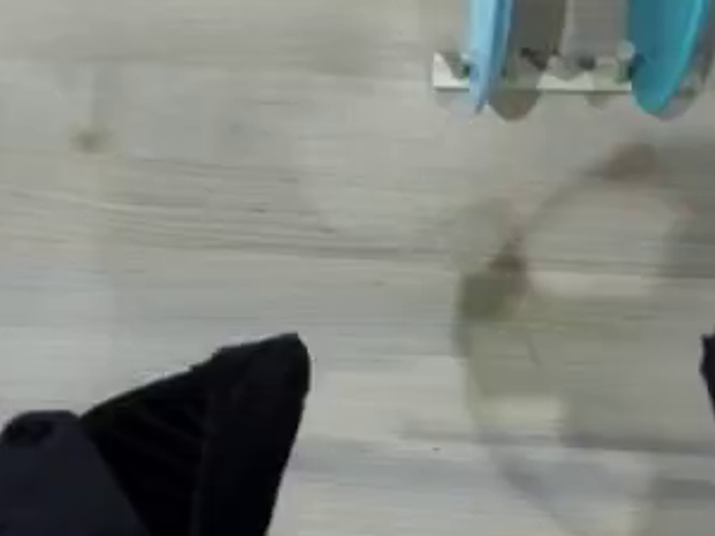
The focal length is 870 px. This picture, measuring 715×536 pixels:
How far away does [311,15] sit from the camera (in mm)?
441

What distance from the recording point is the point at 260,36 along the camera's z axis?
0.45 meters

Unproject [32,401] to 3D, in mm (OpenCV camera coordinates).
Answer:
(-166, 70, 485)

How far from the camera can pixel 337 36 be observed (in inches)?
17.28

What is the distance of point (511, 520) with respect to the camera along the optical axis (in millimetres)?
431

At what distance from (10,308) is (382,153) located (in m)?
0.21

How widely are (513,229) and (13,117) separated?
0.26m

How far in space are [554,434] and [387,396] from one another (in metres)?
0.09

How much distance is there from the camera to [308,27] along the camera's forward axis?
442 mm

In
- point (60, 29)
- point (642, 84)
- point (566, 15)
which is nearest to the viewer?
point (642, 84)

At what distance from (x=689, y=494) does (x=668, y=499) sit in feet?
0.04

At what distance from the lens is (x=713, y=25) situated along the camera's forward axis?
1.305 feet

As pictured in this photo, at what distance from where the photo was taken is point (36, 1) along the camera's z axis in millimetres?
472

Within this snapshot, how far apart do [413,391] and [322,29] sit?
0.607 ft

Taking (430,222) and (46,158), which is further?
(46,158)

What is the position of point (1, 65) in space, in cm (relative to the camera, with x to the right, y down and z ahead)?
(-17.7, -10.2, 47.8)

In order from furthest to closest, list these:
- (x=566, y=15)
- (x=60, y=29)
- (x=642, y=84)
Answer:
(x=60, y=29) → (x=566, y=15) → (x=642, y=84)

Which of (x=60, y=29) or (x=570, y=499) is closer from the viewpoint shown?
(x=570, y=499)

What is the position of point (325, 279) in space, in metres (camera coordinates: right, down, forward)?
(-0.015, 0.006, 0.446)

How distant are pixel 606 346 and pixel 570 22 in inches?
6.24

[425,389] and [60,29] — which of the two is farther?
[60,29]

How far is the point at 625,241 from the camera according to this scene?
0.41 m

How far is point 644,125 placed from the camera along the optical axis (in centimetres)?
40.7
